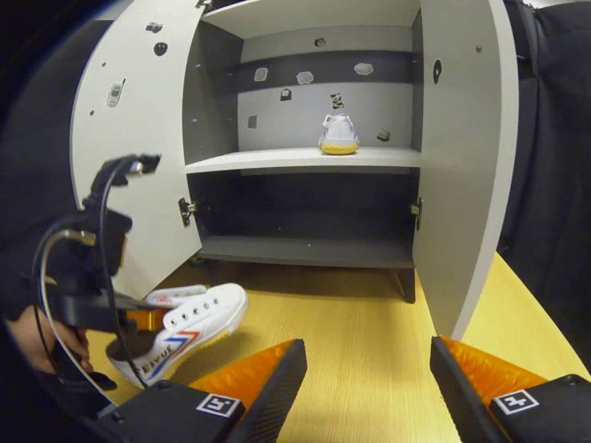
Prompt: What's the camera's distance to point x=393, y=362? No need to be exact.
Response: 34 cm

Prompt: What's the camera's distance to point x=388, y=370? No need to be exact.
Response: 32 cm

Prompt: What's the camera's distance to point x=226, y=206? No need to be exact.
Response: 69 cm

